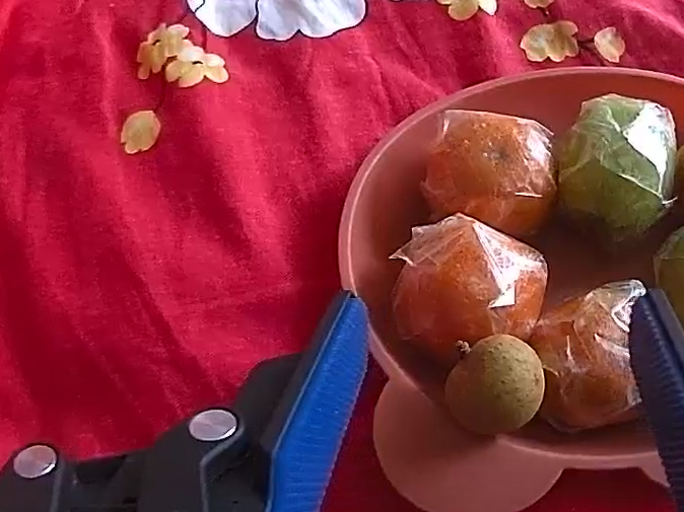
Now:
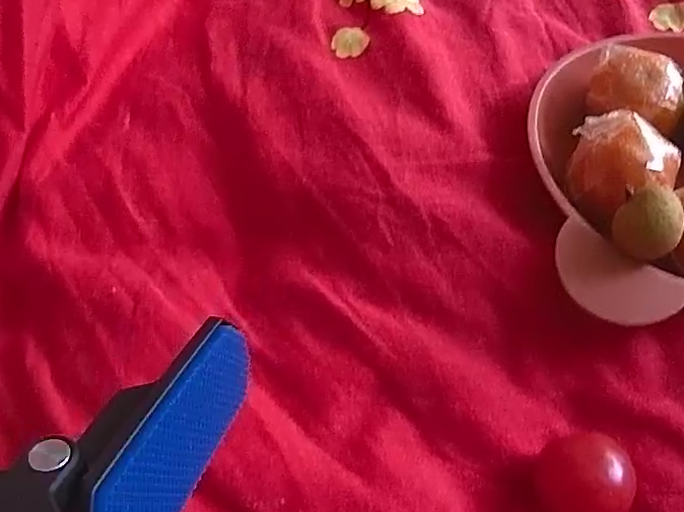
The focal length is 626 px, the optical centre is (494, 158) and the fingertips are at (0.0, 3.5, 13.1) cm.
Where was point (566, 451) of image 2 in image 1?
out of view
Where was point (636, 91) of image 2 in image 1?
[484, 179]
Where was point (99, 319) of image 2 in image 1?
out of view
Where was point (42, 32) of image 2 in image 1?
out of view
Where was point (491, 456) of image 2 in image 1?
out of view
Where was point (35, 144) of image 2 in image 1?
out of view
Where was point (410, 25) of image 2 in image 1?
[206, 101]
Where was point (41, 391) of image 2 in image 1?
out of view
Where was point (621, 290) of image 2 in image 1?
[466, 476]
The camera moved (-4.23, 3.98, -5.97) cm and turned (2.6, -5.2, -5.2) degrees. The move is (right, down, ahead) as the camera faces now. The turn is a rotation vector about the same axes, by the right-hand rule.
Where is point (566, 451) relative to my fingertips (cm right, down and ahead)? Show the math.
In image 1: out of view, so can't triangulate
Depth by eye: about 15.6 cm
Right of the camera: about 2.0 cm
Down from the camera: about 8.0 cm
Offset = (right, down, depth) - fingertips = (2.0, 8.0, 15.6) - (0.0, 3.5, 13.1) = (2.0, 4.5, 2.5) cm
Would the fingertips close on that exact spot? no
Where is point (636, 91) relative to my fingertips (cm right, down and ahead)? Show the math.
In image 1: (484, 179)
Lens distortion: small
Corrected for the turn = (484, 179) rotated by (-2.6, 5.2, 5.2) degrees = (538, 209)
Shift in y = 209 - 91 = 118 px
Pixels from centre = 209 - 158 = 51 px
Depth = (focal length * move down - pixels from centre * move ahead) / shift = (626 * 3.98 - 51 * (-5.97)) / 118 = (2491.48 - (-304.47)) / 118 = 2795.95 / 118 = 23.7 cm
Right of the camera: about 5.5 cm
Down from the camera: about -2.6 cm
Offset = (right, down, depth) - fingertips = (5.5, -2.6, 23.7) - (0.0, 3.5, 13.1) = (5.5, -6.1, 10.6) cm
Would the fingertips close on that exact spot? no
